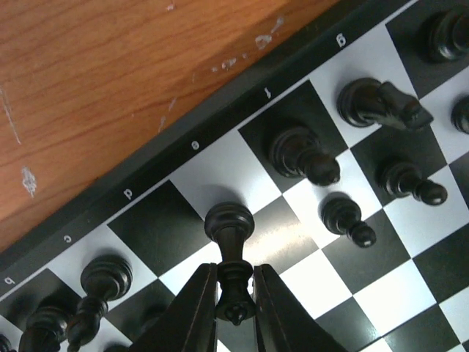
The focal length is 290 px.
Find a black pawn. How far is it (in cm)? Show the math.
Location: (341, 214)
Opposite edges: (338, 234), (360, 212)
Apparent size = sqrt((360 - 338)^2 + (234 - 212)^2) = 31 px
True size: about 1.2 cm
Depth = focal length * true size / apparent size = 290 * 1.2 / 31 = 11.2 cm
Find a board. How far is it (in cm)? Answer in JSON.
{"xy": [394, 296], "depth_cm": 13.5}
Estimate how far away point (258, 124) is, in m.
0.106
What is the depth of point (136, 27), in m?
0.108
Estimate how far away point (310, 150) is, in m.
0.088
